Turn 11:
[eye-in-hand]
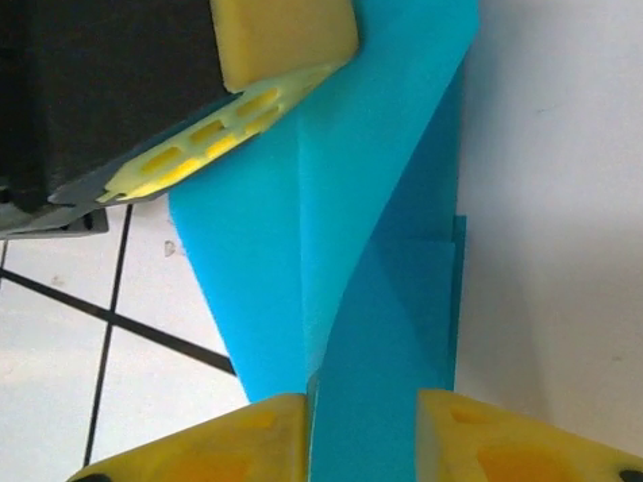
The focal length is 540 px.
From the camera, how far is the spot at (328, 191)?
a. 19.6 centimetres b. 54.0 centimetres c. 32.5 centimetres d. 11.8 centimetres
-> d
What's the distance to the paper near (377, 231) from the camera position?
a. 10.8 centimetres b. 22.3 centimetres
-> a
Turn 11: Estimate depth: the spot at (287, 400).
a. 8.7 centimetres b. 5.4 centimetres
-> a
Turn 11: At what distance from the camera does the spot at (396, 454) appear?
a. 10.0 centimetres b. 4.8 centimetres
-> a
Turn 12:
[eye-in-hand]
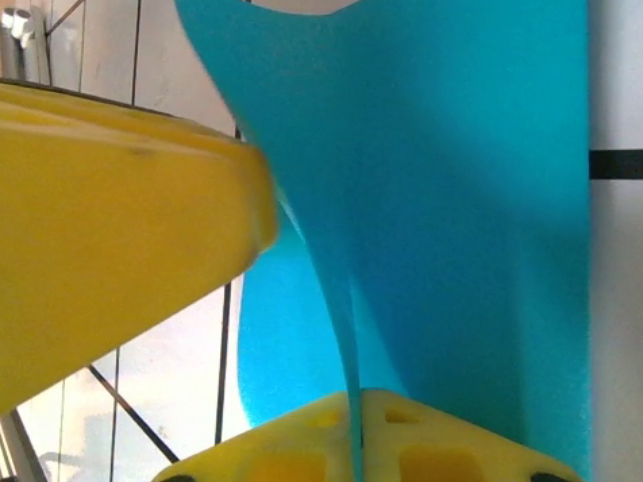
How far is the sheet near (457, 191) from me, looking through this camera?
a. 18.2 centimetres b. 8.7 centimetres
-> b
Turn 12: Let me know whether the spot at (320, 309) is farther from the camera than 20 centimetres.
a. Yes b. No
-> b
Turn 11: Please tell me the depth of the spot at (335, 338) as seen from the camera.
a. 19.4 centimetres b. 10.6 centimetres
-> b
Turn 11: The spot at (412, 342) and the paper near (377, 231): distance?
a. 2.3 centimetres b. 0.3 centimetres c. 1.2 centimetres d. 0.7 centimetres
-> a
